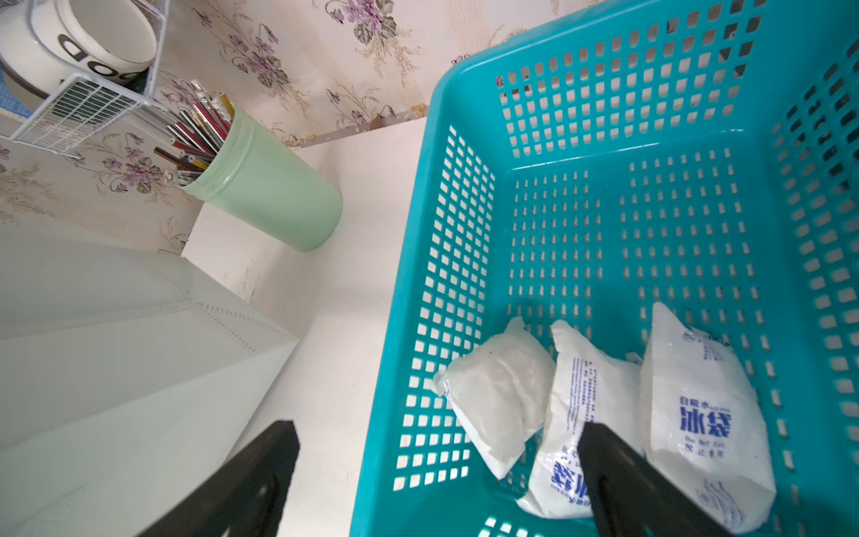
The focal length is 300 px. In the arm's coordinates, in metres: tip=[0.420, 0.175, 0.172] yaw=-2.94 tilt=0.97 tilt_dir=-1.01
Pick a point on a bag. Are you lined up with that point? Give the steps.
Bag: pixel (702, 420)
Going straight down, the gripper lands at: (513, 426)
Error right in the picture ≈ 0.096 m
Error up in the picture ≈ 0.004 m
Picture right, in the arm's axes = (cos(yaw), sin(yaw)) = (cos(-2.94), sin(-2.94)) = (-0.980, -0.200)
Picture up, in the arm's axes = (-sin(yaw), cos(yaw)) = (0.200, -0.980)
Move = error right × picture right + error up × picture up = 0.096 × (-0.980, -0.200) + 0.004 × (0.200, -0.980) = (-0.093, -0.023) m
Target = tip + move = (0.420, 0.175) + (-0.093, -0.023) = (0.327, 0.152) m
Length of the move = √((-0.093)² + (-0.023)²) = 0.096 m
Lined up (within 0.02 m)? 0.096 ≥ 0.02, so no
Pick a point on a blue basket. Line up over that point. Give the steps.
Blue basket: pixel (639, 166)
Going straight down, the gripper lands at: (513, 426)
Error right in the picture ≈ 0.114 m
Error up in the picture ≈ 0.190 m
Picture right, in the arm's axes = (cos(yaw), sin(yaw)) = (cos(-2.94), sin(-2.94)) = (-0.980, -0.200)
Picture up, in the arm's axes = (-sin(yaw), cos(yaw)) = (0.200, -0.980)
Move = error right × picture right + error up × picture up = 0.114 × (-0.980, -0.200) + 0.190 × (0.200, -0.980) = (-0.074, -0.209) m
Target = tip + move = (0.420, 0.175) + (-0.074, -0.209) = (0.346, -0.034) m
Length of the move = √((-0.074)² + (-0.209)²) = 0.222 m
Lined up before moving (within 0.02 m)? 0.222 ≥ 0.02, so no
